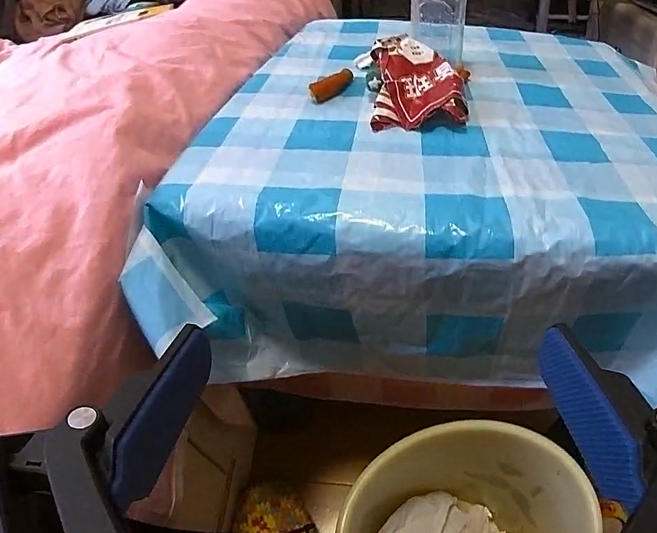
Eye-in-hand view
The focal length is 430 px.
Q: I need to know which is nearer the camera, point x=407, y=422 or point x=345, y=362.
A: Point x=345, y=362.
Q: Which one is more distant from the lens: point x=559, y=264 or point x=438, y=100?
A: Point x=438, y=100.
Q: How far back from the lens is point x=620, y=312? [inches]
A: About 10.3 in.
